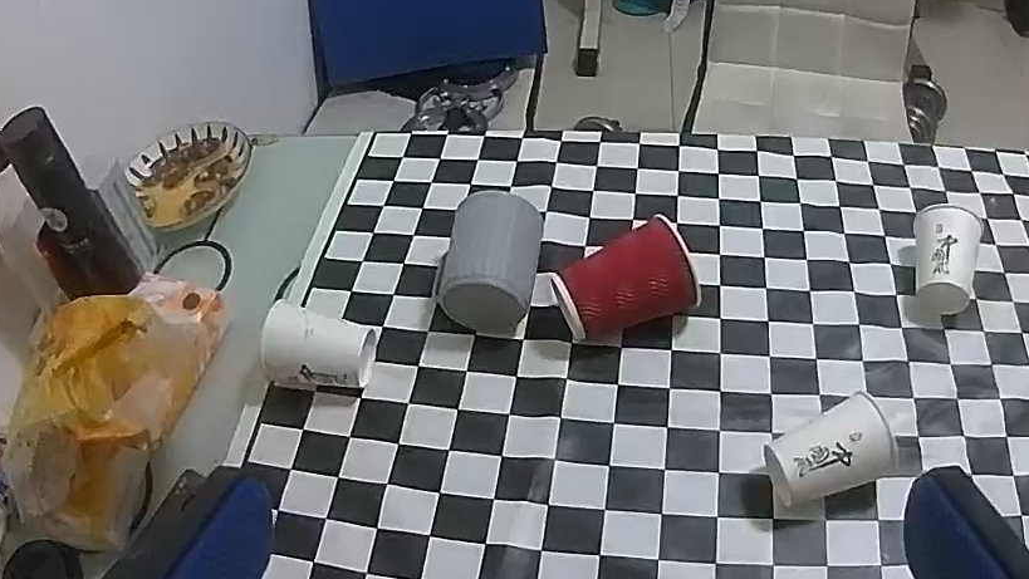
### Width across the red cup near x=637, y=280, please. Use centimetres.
Somewhere near 7.6 centimeters.

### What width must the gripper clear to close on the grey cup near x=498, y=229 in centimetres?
I'd estimate 8.1 centimeters.

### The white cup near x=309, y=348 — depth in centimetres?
Somewhere near 63.6 centimeters.

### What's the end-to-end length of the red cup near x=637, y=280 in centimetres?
Roughly 11.9 centimeters at its longest.

